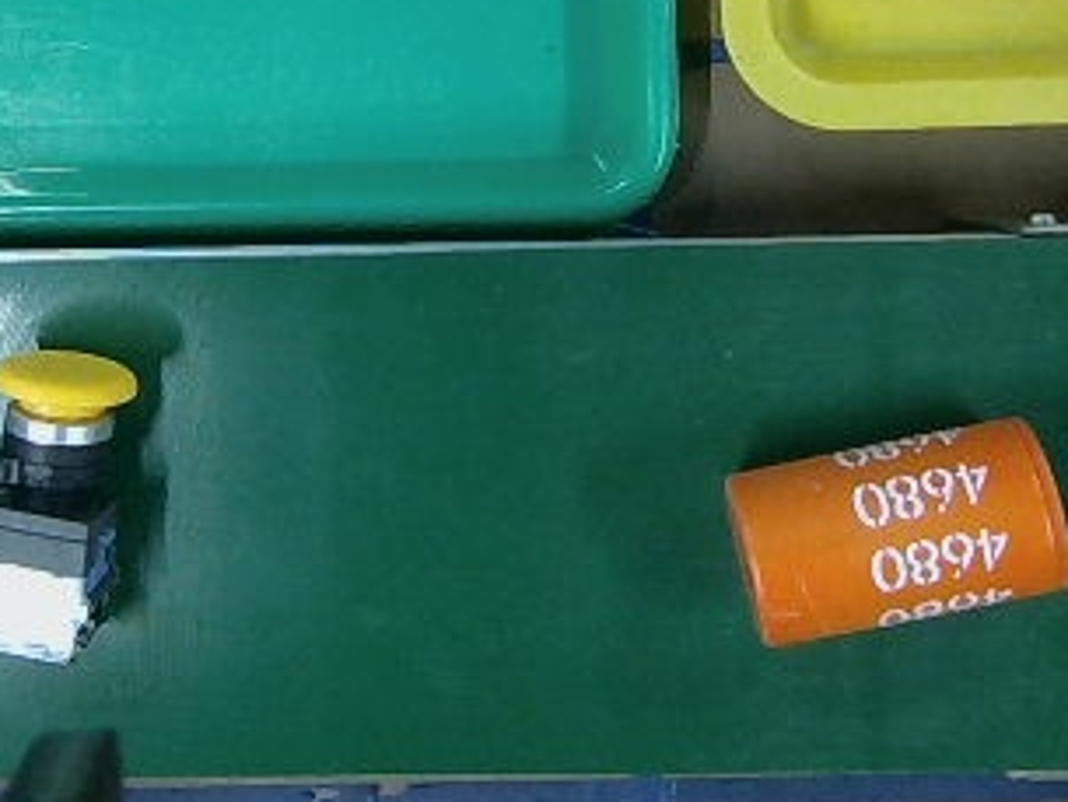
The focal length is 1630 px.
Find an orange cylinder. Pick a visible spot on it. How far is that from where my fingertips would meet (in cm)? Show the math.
Where the fingertips would meet: at (606, 758), depth ≈ 16.0 cm
Orange cylinder: at (926, 523), depth ≈ 43.3 cm
Forward = object depth − fingertip depth = 43.3 − 16.0 = 27.3 cm
Right of the fingertips ≈ 10.5 cm
Down from the fingertips ≈ 3.6 cm
Straight-line distance = √(forward² + right² + down²) = √(27.3² + 10.5² + 3.6²) = 29.5 cm
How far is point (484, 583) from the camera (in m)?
0.457
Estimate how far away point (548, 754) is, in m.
0.457
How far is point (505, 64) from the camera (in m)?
0.518
